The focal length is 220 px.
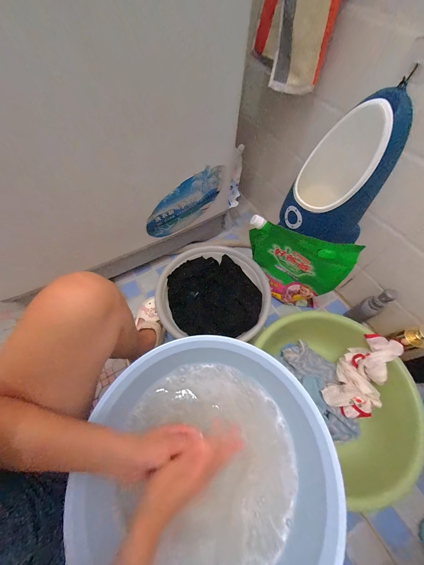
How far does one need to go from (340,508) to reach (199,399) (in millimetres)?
262

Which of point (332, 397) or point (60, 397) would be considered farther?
point (332, 397)

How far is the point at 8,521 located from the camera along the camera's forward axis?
281 mm

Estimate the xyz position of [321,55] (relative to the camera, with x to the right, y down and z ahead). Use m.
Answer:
(0.243, -0.506, 0.494)

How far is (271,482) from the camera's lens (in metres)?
0.386

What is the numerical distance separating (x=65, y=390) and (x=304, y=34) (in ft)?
2.679

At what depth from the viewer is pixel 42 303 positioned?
0.996 ft

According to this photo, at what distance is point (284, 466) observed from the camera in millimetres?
397

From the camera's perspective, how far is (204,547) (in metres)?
0.344

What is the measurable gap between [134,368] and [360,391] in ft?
1.877

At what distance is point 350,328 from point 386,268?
209 mm

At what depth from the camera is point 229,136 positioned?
58.8 centimetres

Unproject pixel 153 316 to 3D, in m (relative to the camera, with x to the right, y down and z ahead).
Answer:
(-0.186, 0.106, 0.699)

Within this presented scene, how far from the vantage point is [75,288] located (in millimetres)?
314

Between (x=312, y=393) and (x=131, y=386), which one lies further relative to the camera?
(x=312, y=393)

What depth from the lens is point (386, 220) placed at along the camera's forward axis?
1.955 ft

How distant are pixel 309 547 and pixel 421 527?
466mm

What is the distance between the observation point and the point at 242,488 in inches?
15.19

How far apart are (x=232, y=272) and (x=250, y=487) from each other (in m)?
0.548

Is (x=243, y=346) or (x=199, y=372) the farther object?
(x=199, y=372)

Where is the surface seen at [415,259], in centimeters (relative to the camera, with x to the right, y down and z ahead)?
(55.7, -6.3, 60.5)

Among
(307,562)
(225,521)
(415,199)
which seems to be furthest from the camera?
(415,199)

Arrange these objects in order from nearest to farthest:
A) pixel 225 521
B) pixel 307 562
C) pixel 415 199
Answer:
1. pixel 307 562
2. pixel 225 521
3. pixel 415 199
